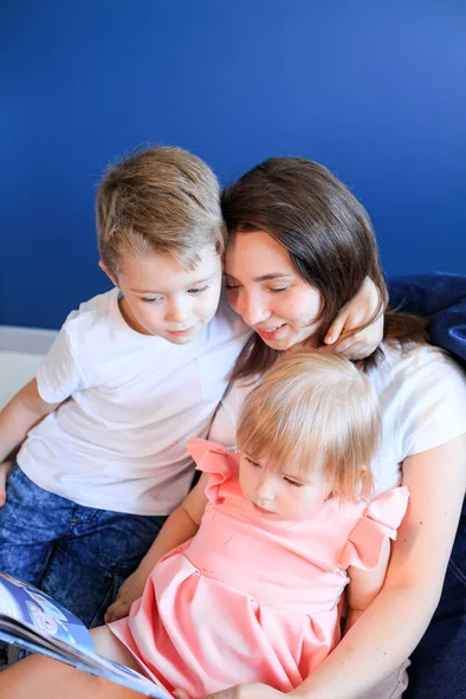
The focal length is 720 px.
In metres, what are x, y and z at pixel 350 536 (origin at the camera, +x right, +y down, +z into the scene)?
(0.18, 0.28, 1.09)

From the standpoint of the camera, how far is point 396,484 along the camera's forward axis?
1172 millimetres

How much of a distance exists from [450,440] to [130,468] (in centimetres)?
59

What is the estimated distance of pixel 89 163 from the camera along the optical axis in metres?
2.13

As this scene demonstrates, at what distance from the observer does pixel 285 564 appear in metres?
1.10

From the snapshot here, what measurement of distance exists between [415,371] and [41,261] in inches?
57.7

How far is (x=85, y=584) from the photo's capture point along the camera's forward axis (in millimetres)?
1338

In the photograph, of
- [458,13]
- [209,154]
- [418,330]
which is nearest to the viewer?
[418,330]

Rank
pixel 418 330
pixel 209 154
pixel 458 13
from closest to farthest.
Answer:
pixel 418 330 < pixel 458 13 < pixel 209 154

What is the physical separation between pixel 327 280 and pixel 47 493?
684mm

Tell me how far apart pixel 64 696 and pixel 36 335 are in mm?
1549

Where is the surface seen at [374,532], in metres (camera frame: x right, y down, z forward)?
(0.21, 0.27, 1.07)

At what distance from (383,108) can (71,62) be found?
34.8 inches

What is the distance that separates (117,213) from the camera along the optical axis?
1.15 m

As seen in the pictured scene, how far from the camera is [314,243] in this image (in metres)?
1.14

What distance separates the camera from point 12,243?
7.59 ft

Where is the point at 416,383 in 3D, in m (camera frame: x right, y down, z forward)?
(0.31, 0.06, 1.20)

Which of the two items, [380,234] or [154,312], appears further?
[380,234]

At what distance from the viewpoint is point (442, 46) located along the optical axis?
1724 millimetres

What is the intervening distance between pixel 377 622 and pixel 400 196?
3.88ft

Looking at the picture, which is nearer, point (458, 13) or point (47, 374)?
point (47, 374)

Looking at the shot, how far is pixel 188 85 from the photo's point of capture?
6.44ft

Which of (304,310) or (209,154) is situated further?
(209,154)
